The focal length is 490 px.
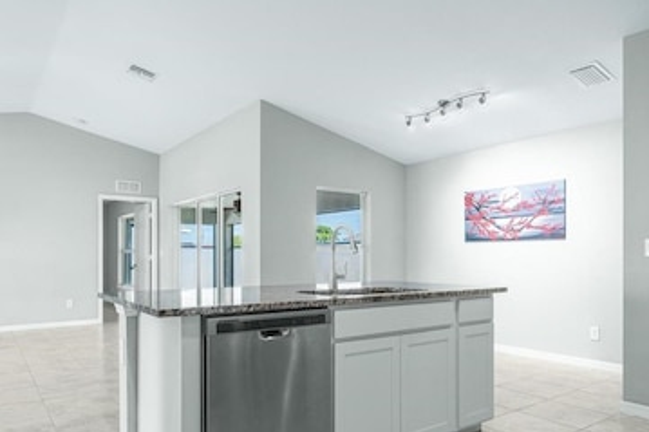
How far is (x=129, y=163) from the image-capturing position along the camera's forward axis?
7.99 m

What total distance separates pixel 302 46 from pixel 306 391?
3.06 m

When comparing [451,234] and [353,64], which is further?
[451,234]

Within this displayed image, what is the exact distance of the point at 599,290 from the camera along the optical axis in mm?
4742

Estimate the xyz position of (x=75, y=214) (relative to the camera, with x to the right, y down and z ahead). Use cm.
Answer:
(-376, 0, 736)

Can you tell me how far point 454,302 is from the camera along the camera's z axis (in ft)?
9.05

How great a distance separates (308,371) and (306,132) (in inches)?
156

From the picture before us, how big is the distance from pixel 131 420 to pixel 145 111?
16.0 ft

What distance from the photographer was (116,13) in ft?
13.4

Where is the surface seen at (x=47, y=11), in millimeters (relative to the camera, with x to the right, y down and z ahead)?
(-2249, -1640, 4090)

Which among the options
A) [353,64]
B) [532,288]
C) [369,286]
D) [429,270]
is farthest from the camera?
[429,270]

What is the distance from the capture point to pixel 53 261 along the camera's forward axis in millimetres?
7134

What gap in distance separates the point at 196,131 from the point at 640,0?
5.14 m

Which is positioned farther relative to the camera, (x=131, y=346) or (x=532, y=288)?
(x=532, y=288)

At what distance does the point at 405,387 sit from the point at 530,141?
3.80m

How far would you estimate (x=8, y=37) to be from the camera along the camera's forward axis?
4465 mm

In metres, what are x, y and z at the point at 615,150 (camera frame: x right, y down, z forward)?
(2.73, -0.59, 4.72)

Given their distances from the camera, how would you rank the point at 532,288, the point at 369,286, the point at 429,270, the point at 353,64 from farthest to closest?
the point at 429,270
the point at 532,288
the point at 353,64
the point at 369,286

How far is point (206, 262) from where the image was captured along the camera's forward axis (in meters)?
7.24

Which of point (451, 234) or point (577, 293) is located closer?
point (577, 293)

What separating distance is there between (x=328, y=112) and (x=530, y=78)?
212 cm

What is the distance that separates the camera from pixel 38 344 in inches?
231

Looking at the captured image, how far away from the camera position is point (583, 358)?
4803 mm
